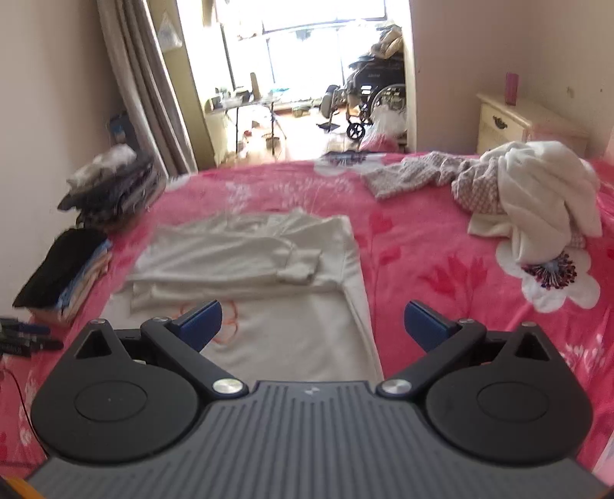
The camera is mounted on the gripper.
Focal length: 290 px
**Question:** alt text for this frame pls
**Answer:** A robot gripper faces a light long-sleeved top spread out on a pink floral bedsheet in a bedroom.

**Question:** How far into the scene is the point at (83, 127), counting from the camera?
**Answer:** Around 1.25 metres

**Question:** depth from camera for the pink cup located at (511, 88)
**Answer:** Around 0.99 metres

**Question:** How far back from the lens is the point at (206, 92)?
**Answer:** Around 2.13 metres

**Question:** Could you work out the distance between the cream nightstand located at (510, 123) and the pink cup located at (511, 88)?
**Answer:** Around 0.22 metres

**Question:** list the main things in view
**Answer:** A bed with a pink floral sheet, a light-colored garment laid out, folded clothes, a bunched-up blanket, a curtain, a wheelchair, a cream cabinet and the gripper.

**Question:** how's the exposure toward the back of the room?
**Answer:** Overexposed around the window

